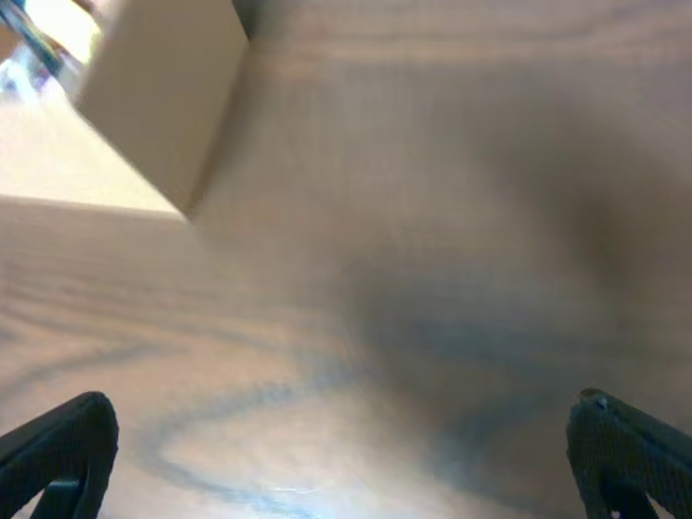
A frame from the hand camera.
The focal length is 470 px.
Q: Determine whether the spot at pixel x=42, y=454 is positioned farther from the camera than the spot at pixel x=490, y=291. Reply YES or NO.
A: NO
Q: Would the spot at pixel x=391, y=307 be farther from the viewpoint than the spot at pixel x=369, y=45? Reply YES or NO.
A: NO
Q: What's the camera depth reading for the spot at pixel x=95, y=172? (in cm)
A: about 23.1 cm
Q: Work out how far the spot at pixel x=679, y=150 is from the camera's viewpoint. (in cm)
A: about 23.0 cm
